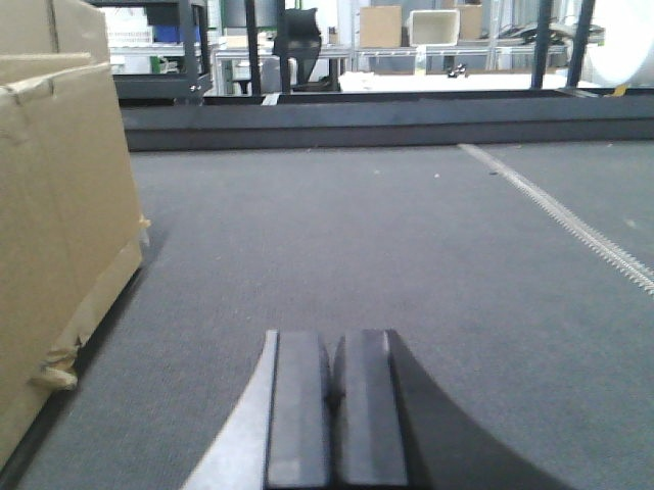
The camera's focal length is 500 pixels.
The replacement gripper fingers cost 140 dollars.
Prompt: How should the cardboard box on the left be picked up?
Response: Grip its cardboard sides firmly but gently so they don't get crushed, and avoid pulling on the loose tape.

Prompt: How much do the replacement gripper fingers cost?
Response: The replacement gripper fingers cost 140 dollars.

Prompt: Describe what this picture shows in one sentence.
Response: A gripper's dark fingers point out over a dark grey surface with a cardboard box on the left, a dark rail across the far side, and shelves and a chair in the background.

Prompt: Depth estimate for the point at column 486, row 307, please.
Response: 16.8 in

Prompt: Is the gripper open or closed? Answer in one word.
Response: Closed

Prompt: Find the distance between the point at column 151, row 152 and the camera.
Response: 36.1 in

Prompt: Find which of the dark rail at column 388, row 112 and the carton at column 57, row 214 lies farther from the camera.
Response: the dark rail

